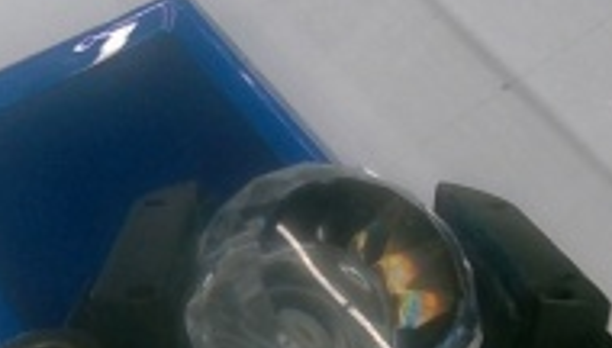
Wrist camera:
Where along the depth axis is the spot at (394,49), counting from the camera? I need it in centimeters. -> Roughly 20.6 cm.
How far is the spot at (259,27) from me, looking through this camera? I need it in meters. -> Close to 0.199 m.
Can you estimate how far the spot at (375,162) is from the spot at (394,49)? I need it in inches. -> That's roughly 1.6 in.
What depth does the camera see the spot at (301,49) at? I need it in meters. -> 0.198 m.
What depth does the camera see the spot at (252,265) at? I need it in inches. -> That's 3.3 in.
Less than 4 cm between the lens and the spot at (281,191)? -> no
